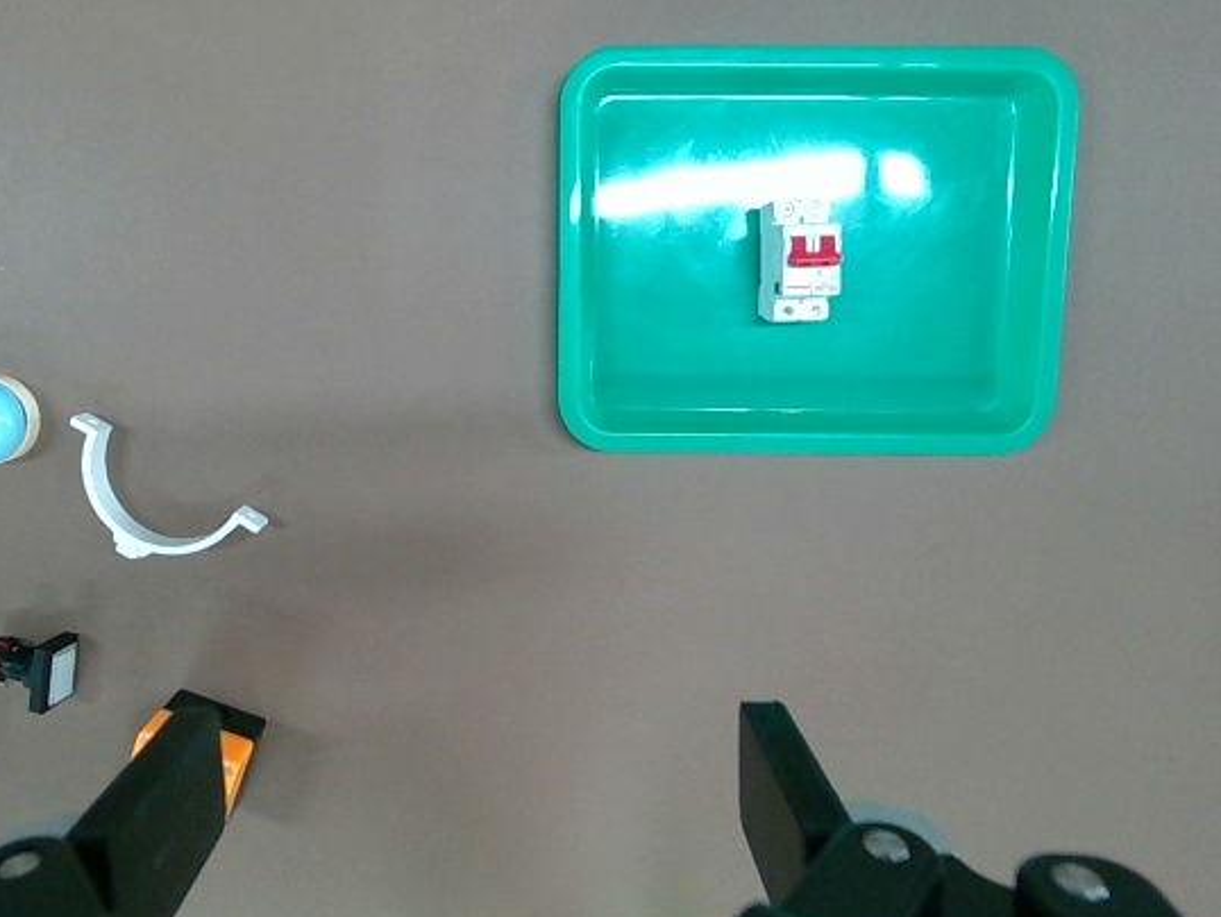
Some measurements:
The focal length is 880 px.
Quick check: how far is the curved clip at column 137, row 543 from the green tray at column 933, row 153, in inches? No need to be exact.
24 inches.
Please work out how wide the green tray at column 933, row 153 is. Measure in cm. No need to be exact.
33 centimeters.
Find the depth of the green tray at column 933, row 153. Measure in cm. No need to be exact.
59 centimeters.
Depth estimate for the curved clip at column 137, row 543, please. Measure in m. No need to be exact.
0.62 meters.
